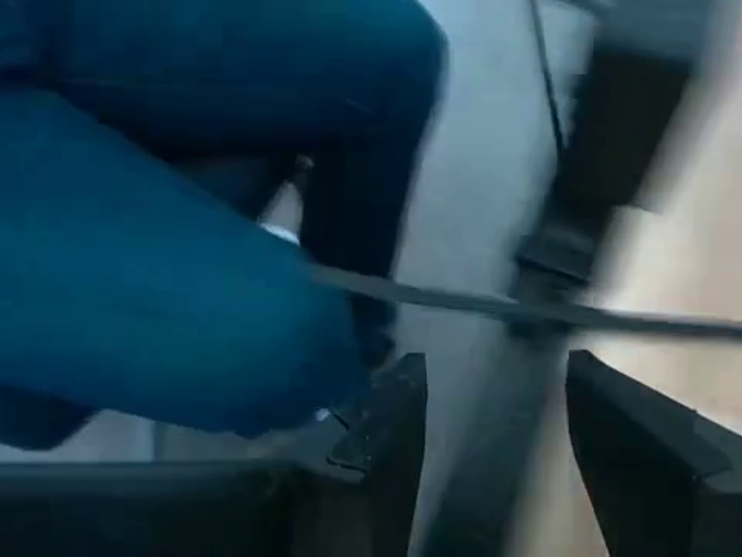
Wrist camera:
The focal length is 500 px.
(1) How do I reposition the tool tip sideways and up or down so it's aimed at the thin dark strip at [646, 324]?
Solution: 3.6 cm to the right, 0.5 cm up.
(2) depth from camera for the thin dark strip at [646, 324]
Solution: 11.7 cm.
